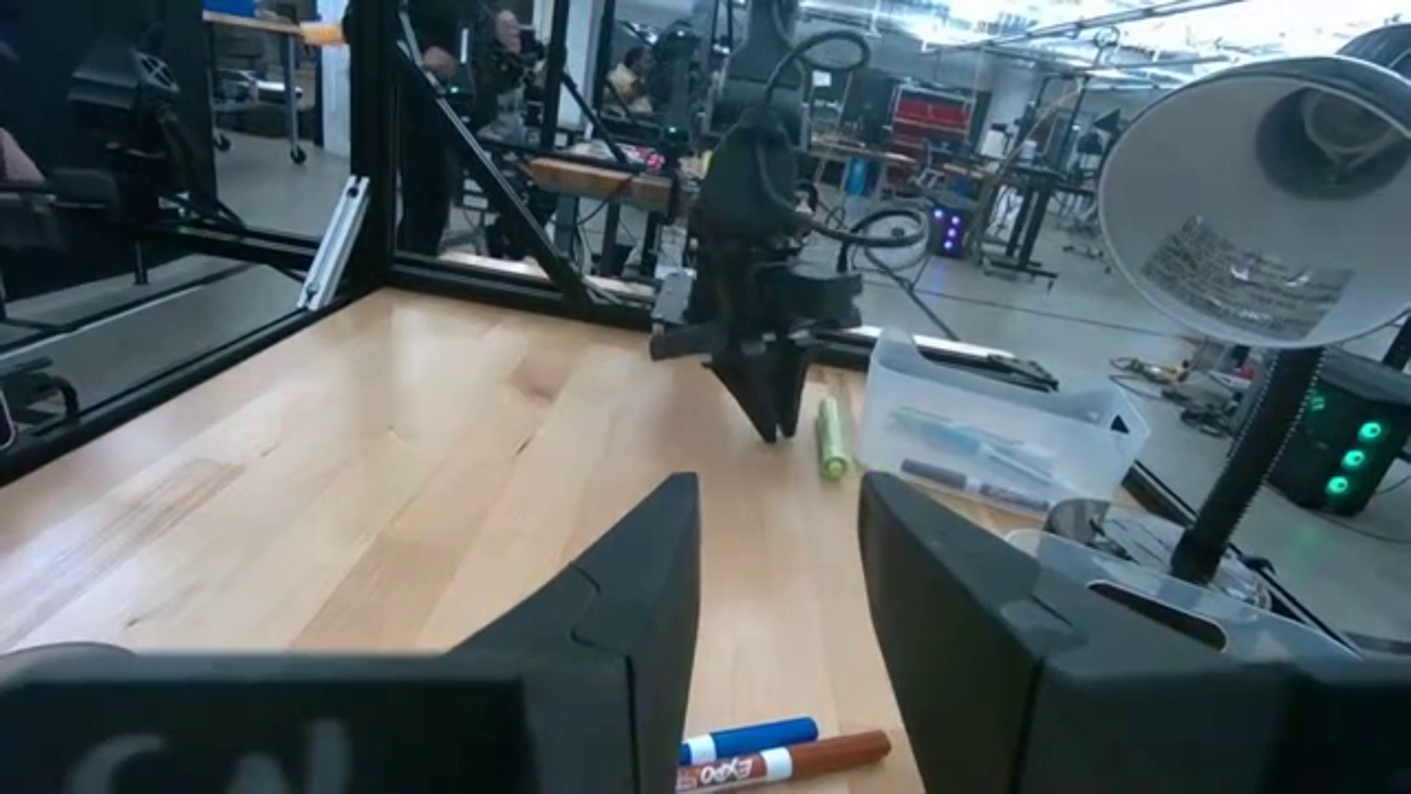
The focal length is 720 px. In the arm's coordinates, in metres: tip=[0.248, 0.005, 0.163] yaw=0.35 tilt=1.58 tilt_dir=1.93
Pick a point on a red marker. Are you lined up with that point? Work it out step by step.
Red marker: at (841, 753)
Where the gripper would land if lowered vertically: below the image
Error right in the image: about 0.084 m
Error up in the image: about 0.140 m
Image right, in the arm's axes = (cos(yaw), sin(yaw)) = (cos(0.35), sin(0.35)) = (0.939, 0.343)
Image up, in the arm's axes = (-sin(yaw), cos(yaw)) = (-0.343, 0.939)
Move = error right * image right + error up * image up = 0.084 * (0.939, 0.343) + 0.140 * (-0.343, 0.939) = (0.031, 0.160) m
New position = tip + move = (0.248, 0.005) + (0.031, 0.160) = (0.279, 0.165) m
Distance to move = sqrt(0.031^2 + 0.160^2) = 0.163 m
Lined up (within 0.02 m)? 0.163 >= 0.02, so no
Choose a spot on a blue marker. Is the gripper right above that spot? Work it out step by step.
Blue marker: at (746, 739)
Where the gripper would land if lowered vertically: below the image
Error right in the image: about 0.042 m
Error up in the image: about 0.135 m
Image right, in the arm's axes = (cos(yaw), sin(yaw)) = (cos(0.35), sin(0.35)) = (0.939, 0.343)
Image up, in the arm's axes = (-sin(yaw), cos(yaw)) = (-0.343, 0.939)
Move = error right * image right + error up * image up = 0.042 * (0.939, 0.343) + 0.135 * (-0.343, 0.939) = (-0.007, 0.141) m
New position = tip + move = (0.248, 0.005) + (-0.007, 0.141) = (0.241, 0.146) m
Distance to move = sqrt((-0.007)^2 + 0.141^2) = 0.141 m
Lined up (within 0.02 m)? 0.141 >= 0.02, so no
